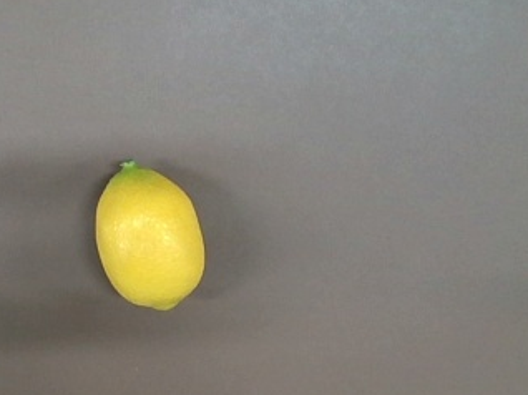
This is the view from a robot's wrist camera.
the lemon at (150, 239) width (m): 0.061
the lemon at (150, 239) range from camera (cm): 36.4
